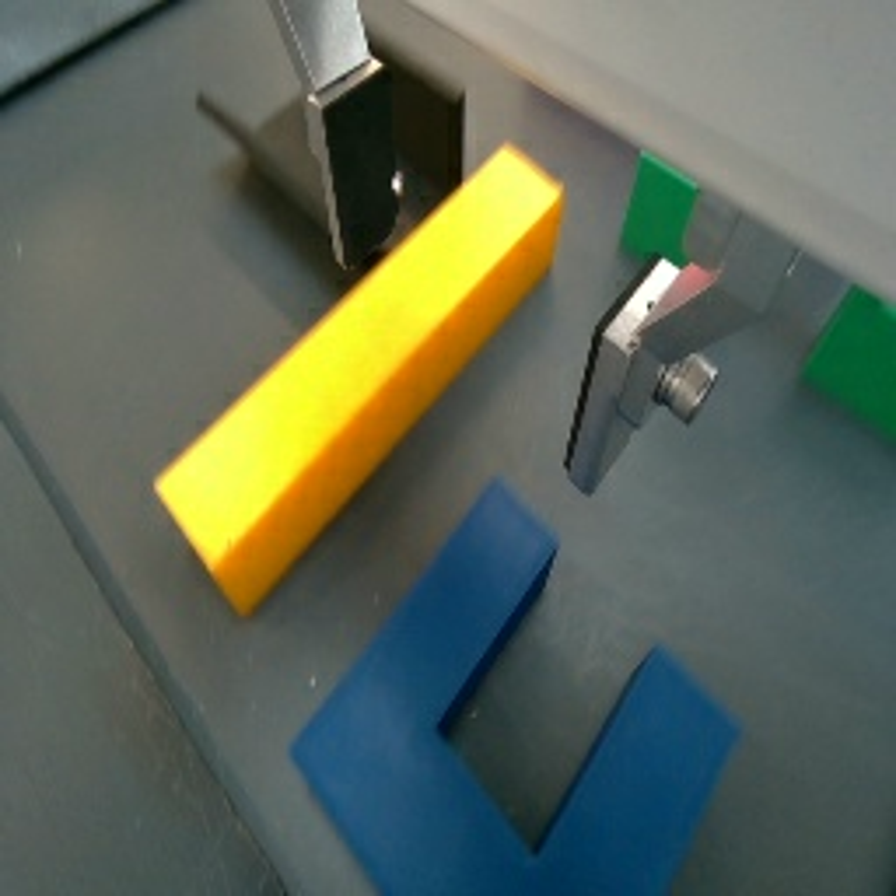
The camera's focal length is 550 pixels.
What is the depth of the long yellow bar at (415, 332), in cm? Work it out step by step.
Physical size ≈ 19.5 cm
Opposite edges: (196, 552), (557, 191)
Apparent size = √((557 − 196)² + (552 − 191)²) = 511 px
Depth = focal length × physical size ÷ apparent size = 550 × 19.5 ÷ 511 = 21.0 cm
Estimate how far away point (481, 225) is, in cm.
24.9
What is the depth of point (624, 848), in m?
0.156
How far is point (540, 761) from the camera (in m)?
0.194
